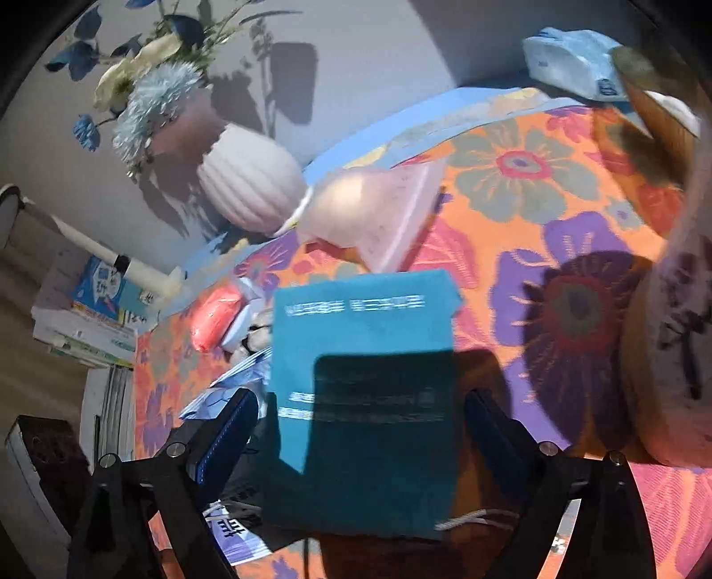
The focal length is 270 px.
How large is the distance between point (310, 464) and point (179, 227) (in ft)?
1.596

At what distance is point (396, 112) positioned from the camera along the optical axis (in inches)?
10.88

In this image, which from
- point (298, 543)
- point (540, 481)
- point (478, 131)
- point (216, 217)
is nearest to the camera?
point (540, 481)

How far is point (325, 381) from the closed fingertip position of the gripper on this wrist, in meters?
0.018

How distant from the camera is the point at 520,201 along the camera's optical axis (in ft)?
0.444

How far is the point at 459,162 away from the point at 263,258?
8.04 inches

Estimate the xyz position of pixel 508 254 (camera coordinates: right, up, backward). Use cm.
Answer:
(8.0, 3.3, -13.0)

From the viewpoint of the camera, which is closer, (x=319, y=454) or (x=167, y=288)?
(x=319, y=454)

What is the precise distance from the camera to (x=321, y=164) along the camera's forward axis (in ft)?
1.010

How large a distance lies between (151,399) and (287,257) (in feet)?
1.087

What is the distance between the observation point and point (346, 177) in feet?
0.566

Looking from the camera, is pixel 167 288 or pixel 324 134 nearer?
pixel 324 134

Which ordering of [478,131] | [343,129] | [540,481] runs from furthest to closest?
[343,129] > [478,131] > [540,481]

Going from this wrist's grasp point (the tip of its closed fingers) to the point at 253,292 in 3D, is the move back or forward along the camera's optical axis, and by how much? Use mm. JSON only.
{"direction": "forward", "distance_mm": 89}

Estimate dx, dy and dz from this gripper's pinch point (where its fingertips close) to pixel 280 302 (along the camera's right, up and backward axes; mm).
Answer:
(-44, 44, -15)

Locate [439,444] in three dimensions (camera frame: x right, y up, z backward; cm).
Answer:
(3.6, -5.8, -11.0)

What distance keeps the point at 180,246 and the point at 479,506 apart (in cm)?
58.8

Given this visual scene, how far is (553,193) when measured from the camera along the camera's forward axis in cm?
12.3

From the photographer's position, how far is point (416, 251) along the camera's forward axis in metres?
0.165

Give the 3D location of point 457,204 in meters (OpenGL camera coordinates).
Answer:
(0.063, 0.072, -0.160)

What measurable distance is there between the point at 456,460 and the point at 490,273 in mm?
95

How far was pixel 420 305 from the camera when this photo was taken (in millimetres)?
122

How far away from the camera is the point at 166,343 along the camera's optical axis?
0.350 meters

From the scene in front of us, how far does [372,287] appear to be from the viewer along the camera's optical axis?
12.7cm

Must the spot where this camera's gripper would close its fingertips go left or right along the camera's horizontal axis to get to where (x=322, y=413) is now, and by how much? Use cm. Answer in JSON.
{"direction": "left", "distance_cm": 1.9}

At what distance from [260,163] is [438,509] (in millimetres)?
277

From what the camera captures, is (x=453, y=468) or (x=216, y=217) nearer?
(x=453, y=468)
